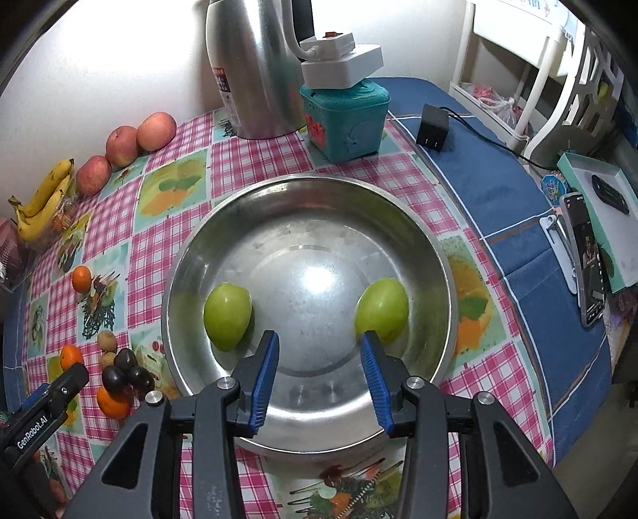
**Please compute the straight-line distance between the spot at pixel column 429, row 319 and the spot at pixel column 406, row 248. In centimetres, please. Number only.**
6.3

**Tell me how far into the scene the spot at pixel column 493, row 241 sits, measured from the camera. In centimetres, please. Number only.**
21.5

**the depth at the spot at pixel column 447, row 169? In centimetres, please. Number only.**
25.7

**From this vantage point, how far off is the spot at pixel column 300, row 399? In centimetres, please. Number only.**
17.3

**Tell me the distance from the camera to the spot at pixel column 429, row 319. In centimetres, please. Number only.**
17.6

